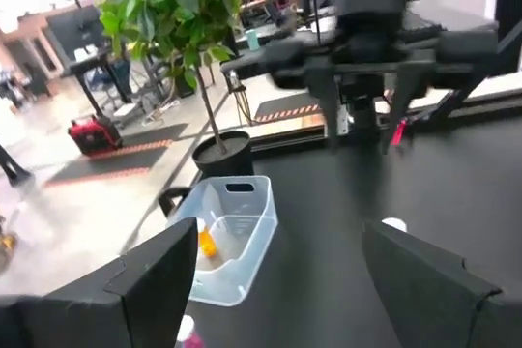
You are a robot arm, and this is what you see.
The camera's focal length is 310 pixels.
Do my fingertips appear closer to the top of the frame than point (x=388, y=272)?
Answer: Yep.
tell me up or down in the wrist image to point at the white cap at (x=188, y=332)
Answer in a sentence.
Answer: Go down to aim at the white cap at (x=188, y=332).
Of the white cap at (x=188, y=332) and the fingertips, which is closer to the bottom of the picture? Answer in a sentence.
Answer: The white cap at (x=188, y=332) is nearer the bottom of the picture than the fingertips.
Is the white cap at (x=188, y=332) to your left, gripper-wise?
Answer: Yep
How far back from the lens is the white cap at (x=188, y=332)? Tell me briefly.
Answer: 33.3 cm or so.
